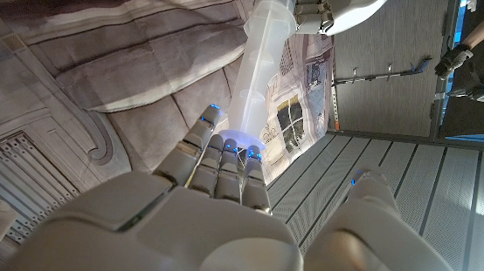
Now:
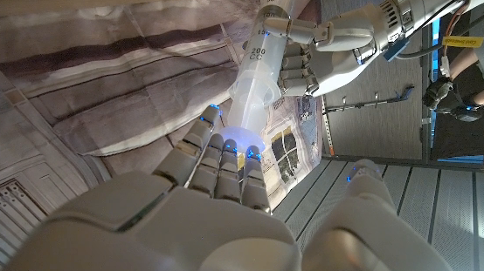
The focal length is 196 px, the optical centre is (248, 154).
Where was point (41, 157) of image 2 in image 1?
[46, 110]
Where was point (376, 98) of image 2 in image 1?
[390, 70]
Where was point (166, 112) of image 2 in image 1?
[171, 70]
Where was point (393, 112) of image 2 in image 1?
[405, 86]
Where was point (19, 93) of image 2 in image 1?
[18, 39]
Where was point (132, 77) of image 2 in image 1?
[134, 29]
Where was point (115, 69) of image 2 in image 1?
[117, 18]
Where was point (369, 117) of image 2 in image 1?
[379, 90]
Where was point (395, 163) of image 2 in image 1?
[400, 139]
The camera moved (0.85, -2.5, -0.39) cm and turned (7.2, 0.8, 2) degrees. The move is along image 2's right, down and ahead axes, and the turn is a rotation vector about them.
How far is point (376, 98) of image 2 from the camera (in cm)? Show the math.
Match in image 1: (390, 70)
Lens distortion: small, but non-square pixels can throw off triangulation
Depth by eye ≈ 188.5 cm
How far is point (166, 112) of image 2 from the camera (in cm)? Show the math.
Match in image 1: (171, 70)
Lens distortion: small, but non-square pixels can throw off triangulation
Depth by eye ≈ 52.5 cm
